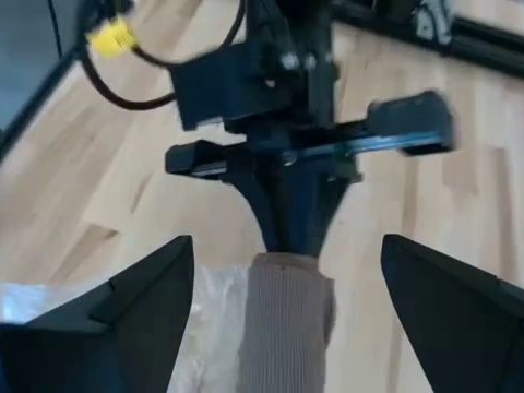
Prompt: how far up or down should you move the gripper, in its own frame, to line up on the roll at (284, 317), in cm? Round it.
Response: down: 7

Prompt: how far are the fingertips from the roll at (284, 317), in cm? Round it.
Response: 9

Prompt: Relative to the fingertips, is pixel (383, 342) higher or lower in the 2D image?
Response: lower

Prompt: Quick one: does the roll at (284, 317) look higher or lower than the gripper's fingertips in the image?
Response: lower

